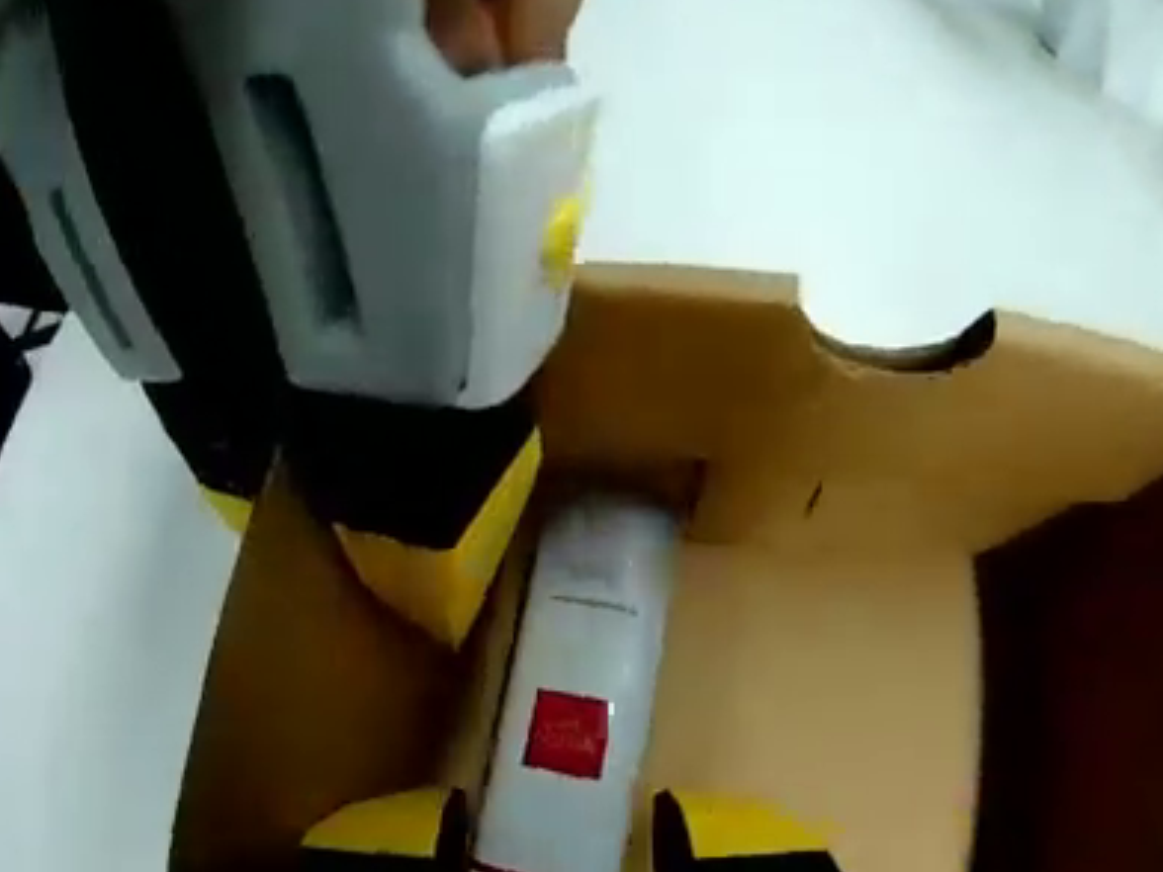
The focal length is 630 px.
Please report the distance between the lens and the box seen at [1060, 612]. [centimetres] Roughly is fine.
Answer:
Somewhere near 11 centimetres.
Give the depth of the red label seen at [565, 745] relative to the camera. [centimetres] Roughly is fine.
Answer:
Depth: 11 centimetres.
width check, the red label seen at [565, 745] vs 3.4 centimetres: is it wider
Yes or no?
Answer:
no
